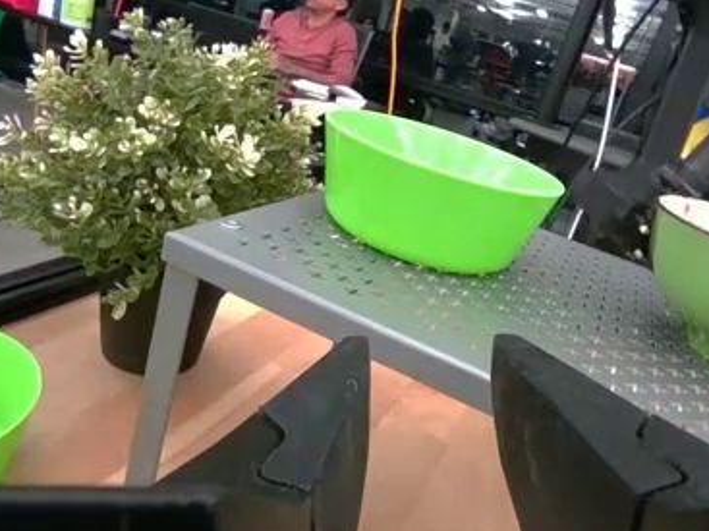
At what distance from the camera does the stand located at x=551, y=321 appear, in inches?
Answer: 10.1 in.
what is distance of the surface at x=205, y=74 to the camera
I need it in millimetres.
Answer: 334 mm.
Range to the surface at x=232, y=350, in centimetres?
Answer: 46.8 cm.
